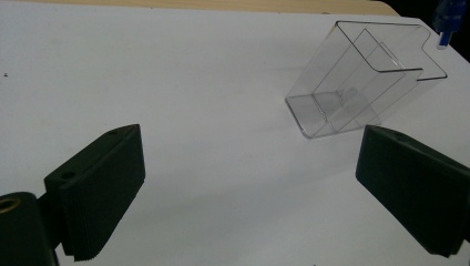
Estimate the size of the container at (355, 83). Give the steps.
Real span ≈ 16.1 cm
Edges: (294, 117), (424, 26)
Span in the image = √((424 − 294)² + (117 − 26)²) = 159 px
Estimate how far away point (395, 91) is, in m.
0.22
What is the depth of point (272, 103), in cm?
27.5
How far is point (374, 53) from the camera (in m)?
0.24
